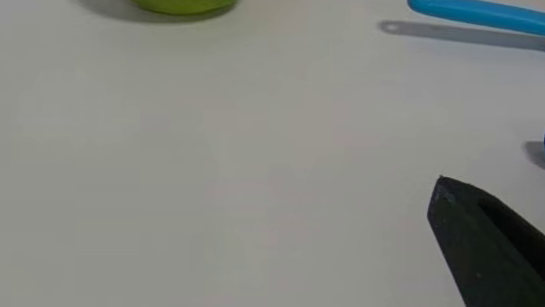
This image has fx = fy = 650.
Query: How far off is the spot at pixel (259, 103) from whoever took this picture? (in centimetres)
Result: approximately 30.0 centimeters
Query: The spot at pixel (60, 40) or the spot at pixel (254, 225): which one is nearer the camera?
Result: the spot at pixel (254, 225)
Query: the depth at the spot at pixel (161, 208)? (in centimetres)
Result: approximately 24.5 centimeters
